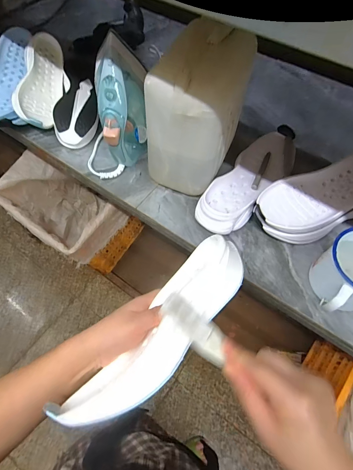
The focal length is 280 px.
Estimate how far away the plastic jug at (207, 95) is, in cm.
49.1
